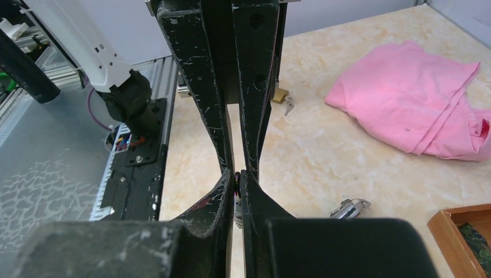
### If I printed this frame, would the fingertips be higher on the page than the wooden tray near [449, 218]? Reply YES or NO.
YES.

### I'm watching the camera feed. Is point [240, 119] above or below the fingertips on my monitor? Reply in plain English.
Point [240, 119] appears above the fingertips in the picture.

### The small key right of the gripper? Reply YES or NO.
YES.

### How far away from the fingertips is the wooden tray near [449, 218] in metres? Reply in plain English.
Distance from the claw tips to the wooden tray is estimated at 0.296 meters.

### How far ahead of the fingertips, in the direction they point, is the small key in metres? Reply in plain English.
Looking down the gripper's axis, the fingertips are behind the small key by 0.323 meters.

